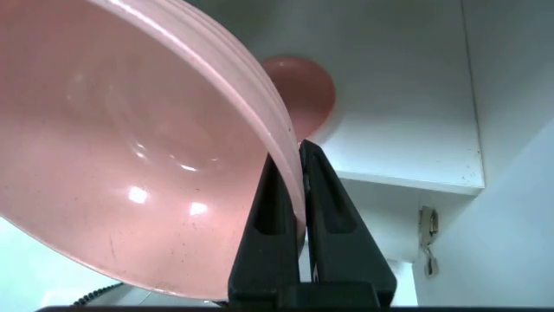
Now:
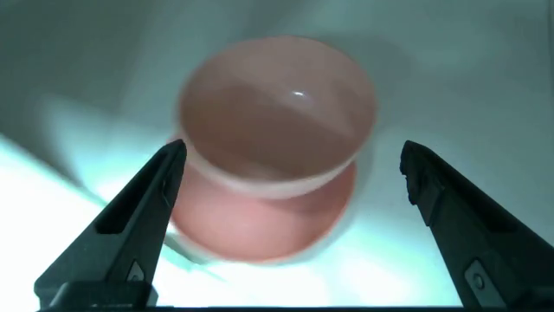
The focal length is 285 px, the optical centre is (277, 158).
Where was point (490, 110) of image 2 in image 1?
[414, 41]
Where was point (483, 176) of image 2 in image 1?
[414, 78]
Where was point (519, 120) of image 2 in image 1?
[433, 42]
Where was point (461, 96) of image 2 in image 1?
[395, 37]
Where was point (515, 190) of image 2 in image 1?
[433, 81]
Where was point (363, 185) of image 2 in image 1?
[340, 100]
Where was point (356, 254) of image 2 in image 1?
[342, 137]
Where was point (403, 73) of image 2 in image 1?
[355, 32]
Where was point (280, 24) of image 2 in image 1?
[265, 21]
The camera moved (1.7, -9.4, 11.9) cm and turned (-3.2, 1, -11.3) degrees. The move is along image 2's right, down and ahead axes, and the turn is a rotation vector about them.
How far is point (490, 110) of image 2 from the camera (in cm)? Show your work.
In image 1: (414, 41)
Lens distortion: small
With the camera's turn undone = (414, 41) rotated by (3.2, -1, 11.3) degrees = (433, 53)
Disparity in x = 433 - 490 = -57 px
Pixels from centre = 433 - 277 = 156 px
Depth = (focal length × move right - pixels from centre × move ahead) / disparity = (285 × 1.7 - 156 × 11.9) / (-57) = (484.5 - 1856.4) / (-57) = -1371.9 / (-57) = 24.1 cm
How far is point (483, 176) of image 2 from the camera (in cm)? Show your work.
In image 1: (414, 78)
Lens distortion: small
With the camera's turn undone = (414, 78) rotated by (3.2, -1, 11.3) degrees = (425, 90)
Disparity in y = 90 - 176 = -86 px
Pixels from centre = 90 - 158 = -68 px
Depth = (focal length × move down - pixels from centre × move ahead) / disparity = (285 × (-9.4) - (-68) × 11.9) / (-86) = (-2679 - (-809.2)) / (-86) = -1869.8 / (-86) = 21.7 cm
